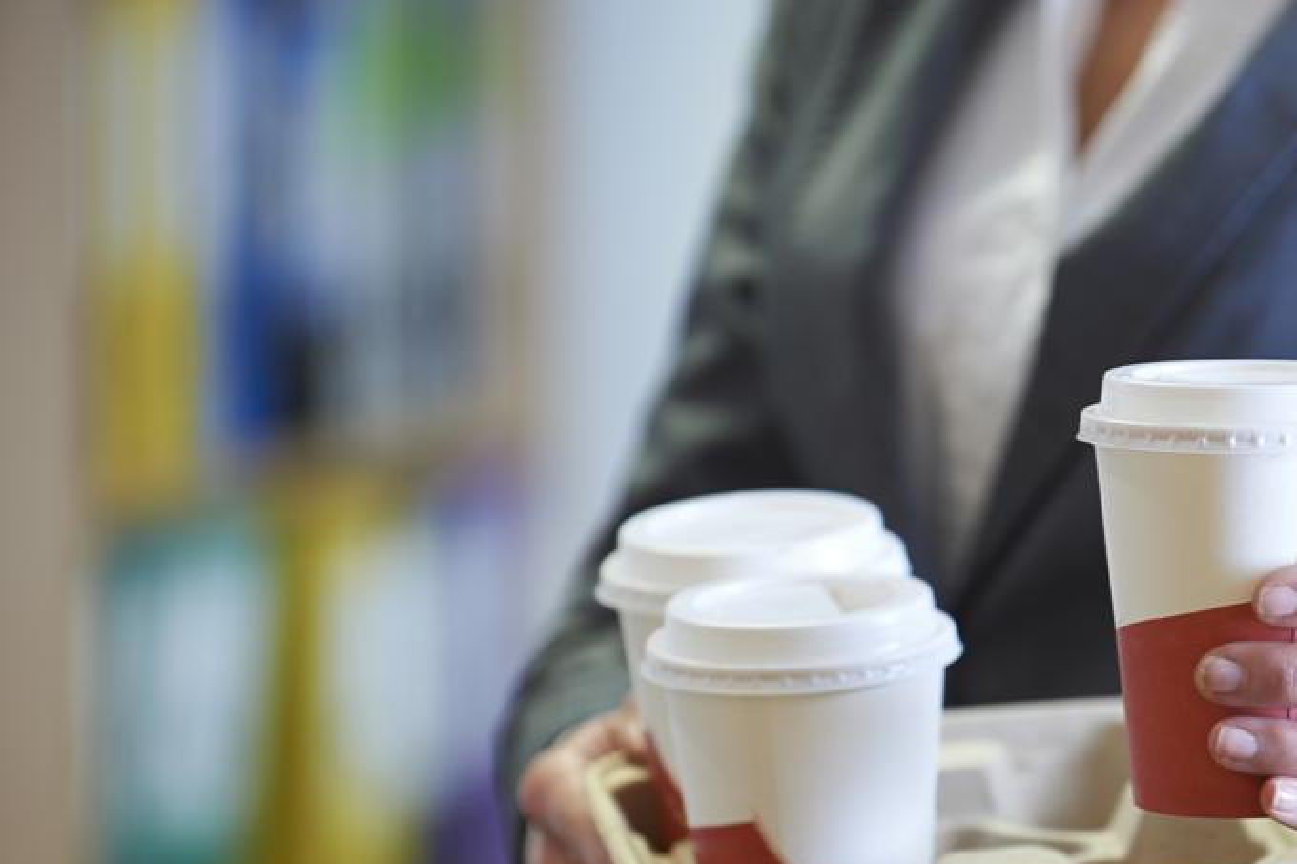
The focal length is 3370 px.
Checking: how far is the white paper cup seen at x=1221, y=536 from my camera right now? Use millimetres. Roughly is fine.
888 millimetres

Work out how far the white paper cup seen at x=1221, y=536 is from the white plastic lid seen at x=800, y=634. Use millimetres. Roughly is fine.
125 millimetres

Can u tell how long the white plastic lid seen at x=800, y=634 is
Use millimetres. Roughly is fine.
85 millimetres

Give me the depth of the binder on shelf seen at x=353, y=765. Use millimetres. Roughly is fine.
1931 millimetres

